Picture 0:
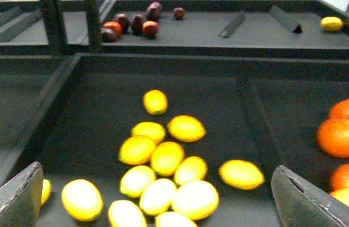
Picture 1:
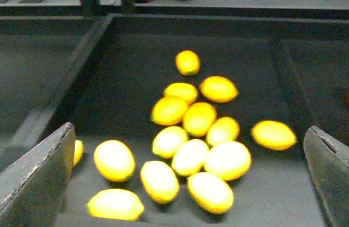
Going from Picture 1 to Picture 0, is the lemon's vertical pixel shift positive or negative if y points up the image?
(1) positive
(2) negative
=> 2
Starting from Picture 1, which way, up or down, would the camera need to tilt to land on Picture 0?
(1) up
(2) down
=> 1
